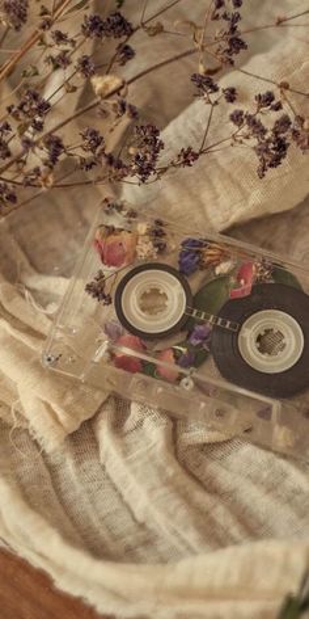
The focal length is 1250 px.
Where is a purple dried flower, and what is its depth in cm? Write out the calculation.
Position in the image: (145, 151)
Opposite edges: (142, 181), (149, 125)
Apparent span = sqrt((149 - 142)**2 + (181 - 125)**2) = 56 px
True span ~ 1.8 cm
Distance = focal length * true span / apparent span = 1250 * 1.8 / 56 = 40.2 cm
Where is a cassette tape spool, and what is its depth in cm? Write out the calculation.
Position in the image: (153, 300)
Opposite edges: (115, 311), (190, 290)
Apparent span = sqrt((190 - 115)**2 + (311 - 290)**2) = 78 px
True span ~ 2.7 cm
Distance = focal length * true span / apparent span = 1250 * 2.7 / 78 = 43.3 cm
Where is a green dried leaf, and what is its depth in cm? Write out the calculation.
Position in the image: (211, 298)
Opposite edges: (187, 328), (228, 276)
Apparent span = sqrt((228 - 187)**2 + (328 - 276)**2) = 66 px
True span ~ 2.3 cm
Distance = focal length * true span / apparent span = 1250 * 2.3 / 66 = 43.6 cm
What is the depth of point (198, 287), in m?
0.438
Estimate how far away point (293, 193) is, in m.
0.442
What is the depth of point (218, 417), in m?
0.424
